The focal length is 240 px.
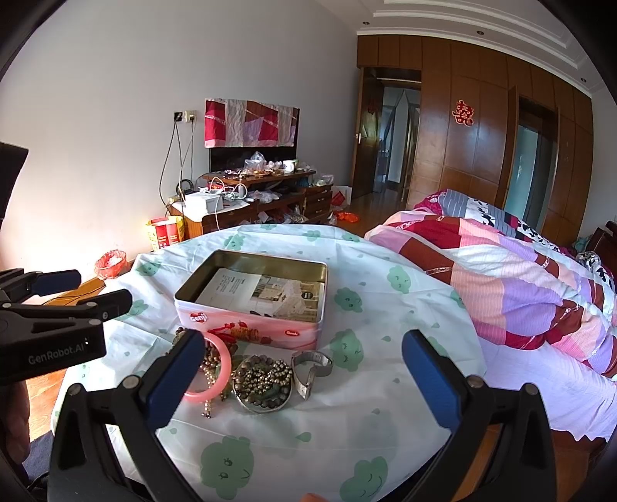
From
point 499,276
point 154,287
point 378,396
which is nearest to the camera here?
point 378,396

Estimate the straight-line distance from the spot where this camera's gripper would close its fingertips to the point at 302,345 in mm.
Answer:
157

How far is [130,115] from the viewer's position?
0.96 m

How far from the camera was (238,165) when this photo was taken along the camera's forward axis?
1649 mm

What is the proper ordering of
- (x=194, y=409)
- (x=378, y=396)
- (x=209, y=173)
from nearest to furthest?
1. (x=194, y=409)
2. (x=378, y=396)
3. (x=209, y=173)

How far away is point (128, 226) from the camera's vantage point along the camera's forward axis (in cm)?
126.3

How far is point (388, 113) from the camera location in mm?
3605

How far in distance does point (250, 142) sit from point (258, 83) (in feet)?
1.97

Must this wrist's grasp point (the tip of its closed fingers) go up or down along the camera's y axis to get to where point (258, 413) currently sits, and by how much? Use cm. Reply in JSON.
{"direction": "down", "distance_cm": 10.9}

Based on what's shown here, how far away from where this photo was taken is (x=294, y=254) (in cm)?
49.3

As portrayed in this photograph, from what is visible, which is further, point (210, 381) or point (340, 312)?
point (340, 312)

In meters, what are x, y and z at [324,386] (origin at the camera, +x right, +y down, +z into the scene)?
(0.026, 0.134, 0.232)

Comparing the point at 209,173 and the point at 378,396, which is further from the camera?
the point at 209,173

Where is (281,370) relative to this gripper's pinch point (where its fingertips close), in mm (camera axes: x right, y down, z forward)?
(-21, 77, 103)

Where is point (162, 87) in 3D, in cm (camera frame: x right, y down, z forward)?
(-90.8, -115.1, 102.1)

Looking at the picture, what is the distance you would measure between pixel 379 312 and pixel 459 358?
14.5 cm

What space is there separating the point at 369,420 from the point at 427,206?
4.473ft

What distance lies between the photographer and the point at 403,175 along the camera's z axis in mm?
4228

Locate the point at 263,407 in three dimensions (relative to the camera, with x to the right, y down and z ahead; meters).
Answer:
(-0.036, 0.139, 0.195)

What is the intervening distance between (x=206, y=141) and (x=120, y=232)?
0.84m

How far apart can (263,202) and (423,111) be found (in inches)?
97.35

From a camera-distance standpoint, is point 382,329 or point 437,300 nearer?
point 382,329

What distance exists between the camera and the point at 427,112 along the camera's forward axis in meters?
2.23

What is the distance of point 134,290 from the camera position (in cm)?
32.4

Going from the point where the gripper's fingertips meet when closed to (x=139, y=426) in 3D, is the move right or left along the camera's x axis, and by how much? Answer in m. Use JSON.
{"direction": "left", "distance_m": 0.047}

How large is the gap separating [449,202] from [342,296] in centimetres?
118.8

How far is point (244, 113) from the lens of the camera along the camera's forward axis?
143.8cm
